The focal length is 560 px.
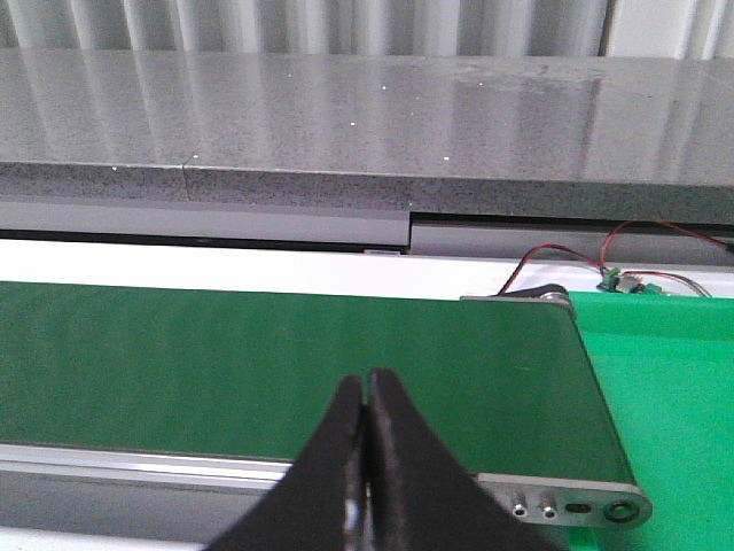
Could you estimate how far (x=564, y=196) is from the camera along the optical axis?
0.54 metres

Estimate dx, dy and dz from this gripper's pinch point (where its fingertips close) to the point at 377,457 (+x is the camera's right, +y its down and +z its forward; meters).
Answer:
(-0.001, -0.002, -0.028)

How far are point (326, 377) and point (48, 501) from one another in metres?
0.17

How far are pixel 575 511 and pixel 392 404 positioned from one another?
0.735 ft

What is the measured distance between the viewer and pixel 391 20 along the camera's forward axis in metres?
0.98

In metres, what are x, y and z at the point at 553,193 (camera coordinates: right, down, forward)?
(0.180, -0.065, 0.537)

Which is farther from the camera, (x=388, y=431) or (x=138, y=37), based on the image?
(x=138, y=37)

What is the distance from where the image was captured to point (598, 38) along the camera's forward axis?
100.6 cm

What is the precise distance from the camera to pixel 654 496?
0.34m

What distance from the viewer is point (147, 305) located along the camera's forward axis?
40.1 cm

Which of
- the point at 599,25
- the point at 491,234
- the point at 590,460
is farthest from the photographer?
the point at 599,25

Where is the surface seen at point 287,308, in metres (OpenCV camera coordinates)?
(-0.054, 0.032, 0.397)

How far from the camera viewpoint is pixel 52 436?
0.986 feet

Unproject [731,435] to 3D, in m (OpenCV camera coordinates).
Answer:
(0.246, 0.116, 0.381)

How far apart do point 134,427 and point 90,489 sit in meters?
0.04

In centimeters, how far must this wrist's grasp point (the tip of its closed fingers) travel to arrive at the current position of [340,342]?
25.0

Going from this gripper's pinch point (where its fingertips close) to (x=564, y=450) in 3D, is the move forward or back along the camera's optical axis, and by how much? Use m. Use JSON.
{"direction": "forward", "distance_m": 0.171}

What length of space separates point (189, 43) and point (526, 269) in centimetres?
79.1

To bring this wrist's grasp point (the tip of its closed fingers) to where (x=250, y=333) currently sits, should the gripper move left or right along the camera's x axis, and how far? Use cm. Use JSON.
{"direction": "left", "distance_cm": 7.8}

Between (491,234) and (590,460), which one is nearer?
(590,460)

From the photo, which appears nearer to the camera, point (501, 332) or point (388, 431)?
point (388, 431)

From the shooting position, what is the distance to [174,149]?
61.0 centimetres

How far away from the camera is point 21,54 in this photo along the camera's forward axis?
1071mm

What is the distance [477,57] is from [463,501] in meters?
1.06

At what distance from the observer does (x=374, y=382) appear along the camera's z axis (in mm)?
108

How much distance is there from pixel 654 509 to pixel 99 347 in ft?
1.16

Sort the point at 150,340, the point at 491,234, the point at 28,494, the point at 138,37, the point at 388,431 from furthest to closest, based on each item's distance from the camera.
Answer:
the point at 138,37 > the point at 491,234 > the point at 150,340 > the point at 28,494 > the point at 388,431
